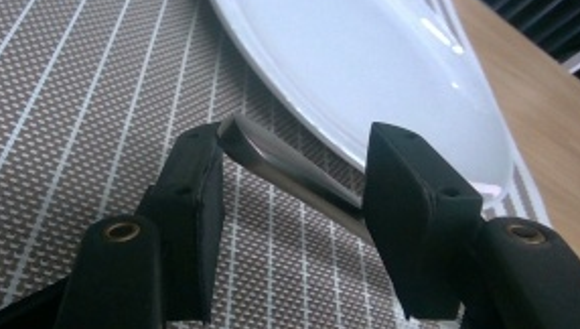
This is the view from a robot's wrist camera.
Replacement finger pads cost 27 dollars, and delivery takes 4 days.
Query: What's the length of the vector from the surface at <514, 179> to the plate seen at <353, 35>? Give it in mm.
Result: 136 mm
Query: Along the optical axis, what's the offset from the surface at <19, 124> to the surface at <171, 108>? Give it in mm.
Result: 36 mm
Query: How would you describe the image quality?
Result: The image is somewhat soft and low in resolution, but the main shapes are clear.
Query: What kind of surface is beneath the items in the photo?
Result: They are on a woven, striped grey-brown mat.
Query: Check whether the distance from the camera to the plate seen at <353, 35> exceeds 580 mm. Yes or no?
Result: no
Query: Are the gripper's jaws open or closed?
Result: The gripper's jaws are open, with a gap between them.
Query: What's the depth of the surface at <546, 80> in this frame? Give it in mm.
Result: 500 mm
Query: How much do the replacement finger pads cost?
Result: The replacement finger pads cost 27 dollars.
